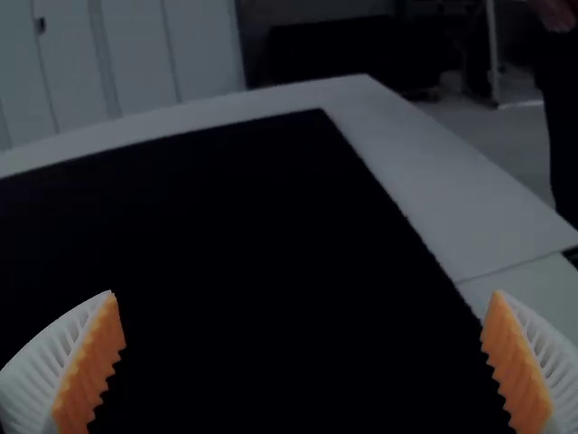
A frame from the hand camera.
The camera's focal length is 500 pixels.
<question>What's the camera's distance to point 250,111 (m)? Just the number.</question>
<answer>0.95</answer>
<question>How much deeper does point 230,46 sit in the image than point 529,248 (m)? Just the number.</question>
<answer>2.77</answer>
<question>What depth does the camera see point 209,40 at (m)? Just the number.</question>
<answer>3.17</answer>
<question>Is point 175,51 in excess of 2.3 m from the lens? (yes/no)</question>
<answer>Yes</answer>
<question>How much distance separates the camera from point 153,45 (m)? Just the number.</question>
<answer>3.11</answer>
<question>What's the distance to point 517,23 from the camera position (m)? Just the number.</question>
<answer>3.75</answer>
